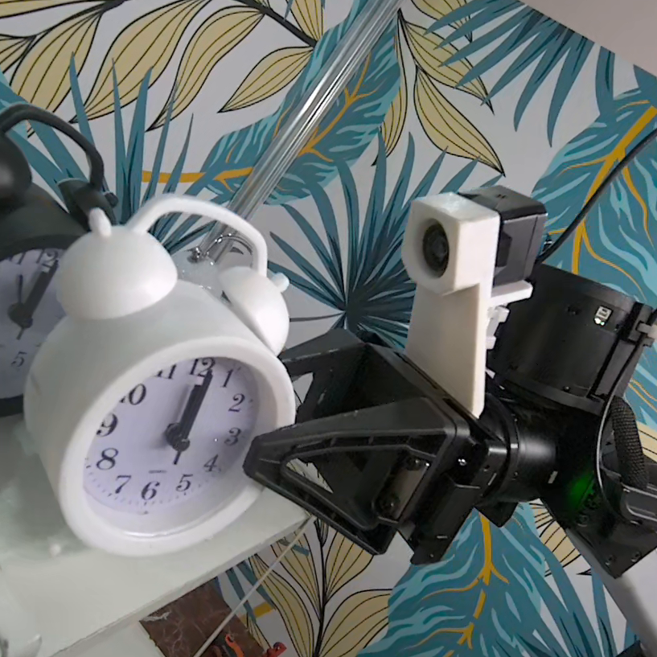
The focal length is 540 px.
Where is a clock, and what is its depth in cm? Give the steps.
Location: (160, 381)
Edge pixels: (28, 385), (281, 365)
Apparent size = √((281 - 28)² + (385 - 365)²) = 254 px
Actual size ≈ 8.2 cm
Depth = focal length · actual size / apparent size = 540 · 8.2 / 254 = 17.4 cm
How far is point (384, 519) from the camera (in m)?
0.232
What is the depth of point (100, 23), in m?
0.577
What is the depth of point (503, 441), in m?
0.255
